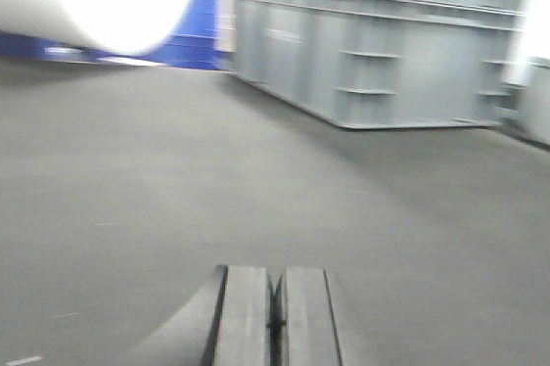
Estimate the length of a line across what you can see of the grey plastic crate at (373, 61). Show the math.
Actual size ≈ 56.0 cm
Edges: (237, 50), (500, 73)
Size in the image = sqrt((500 - 237)^2 + (73 - 50)^2) = 264 px
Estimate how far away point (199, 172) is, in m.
0.583
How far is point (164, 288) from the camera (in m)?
0.354
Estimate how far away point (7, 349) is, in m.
0.282
